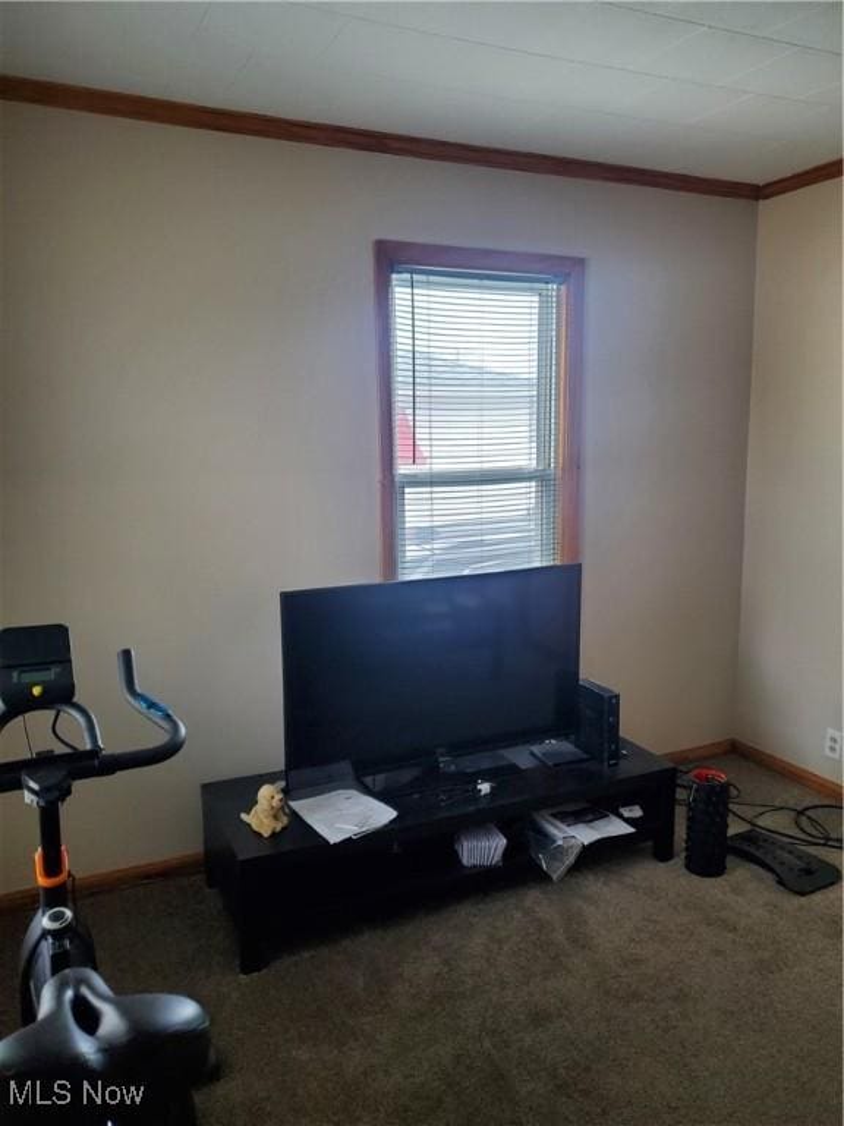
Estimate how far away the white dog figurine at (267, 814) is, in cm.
248.8
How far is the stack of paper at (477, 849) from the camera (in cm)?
272.5
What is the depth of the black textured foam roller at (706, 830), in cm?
286.3
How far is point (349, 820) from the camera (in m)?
2.57
